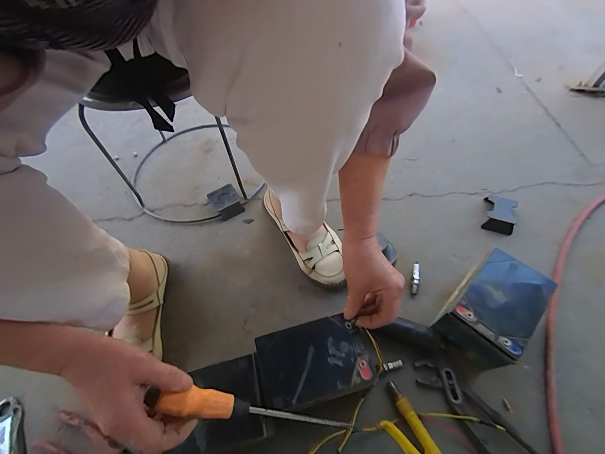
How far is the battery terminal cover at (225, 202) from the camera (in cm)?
64.5
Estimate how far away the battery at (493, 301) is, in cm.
45.2
